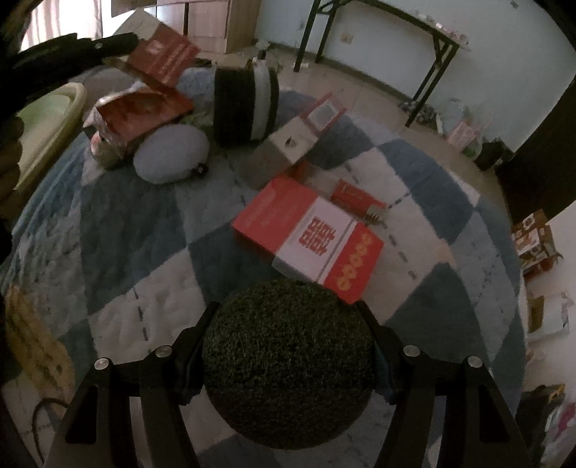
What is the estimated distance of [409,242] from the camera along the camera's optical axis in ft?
0.619

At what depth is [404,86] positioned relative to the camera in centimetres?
139.5

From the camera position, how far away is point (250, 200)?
0.180 meters

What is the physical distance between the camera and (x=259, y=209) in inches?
6.02

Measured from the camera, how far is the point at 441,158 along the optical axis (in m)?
1.237

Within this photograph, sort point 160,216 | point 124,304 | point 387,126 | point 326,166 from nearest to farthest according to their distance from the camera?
point 124,304 < point 160,216 < point 326,166 < point 387,126

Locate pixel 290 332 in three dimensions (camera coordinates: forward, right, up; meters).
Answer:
(0.082, 0.001, -0.037)

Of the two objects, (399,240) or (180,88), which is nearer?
(399,240)

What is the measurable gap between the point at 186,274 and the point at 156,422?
0.387 ft

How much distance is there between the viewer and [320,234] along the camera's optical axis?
152 millimetres

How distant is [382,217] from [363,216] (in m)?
0.017

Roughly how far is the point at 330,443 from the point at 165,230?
200mm

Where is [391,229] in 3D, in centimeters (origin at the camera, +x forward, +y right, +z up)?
(19.2, 9.0, 0.5)

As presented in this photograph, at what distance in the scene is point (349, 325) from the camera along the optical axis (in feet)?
0.286

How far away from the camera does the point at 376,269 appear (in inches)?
6.82

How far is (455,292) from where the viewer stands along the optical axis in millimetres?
173

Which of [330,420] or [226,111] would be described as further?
[226,111]

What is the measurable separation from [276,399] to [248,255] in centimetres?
10.4

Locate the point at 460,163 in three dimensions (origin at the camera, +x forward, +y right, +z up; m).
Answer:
(1.288, 1.230, 0.521)

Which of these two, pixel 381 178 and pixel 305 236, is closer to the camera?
pixel 305 236

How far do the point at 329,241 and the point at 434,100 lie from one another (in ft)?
6.319

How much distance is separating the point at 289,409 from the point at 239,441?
89 mm

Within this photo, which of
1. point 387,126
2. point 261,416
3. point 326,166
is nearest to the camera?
point 261,416
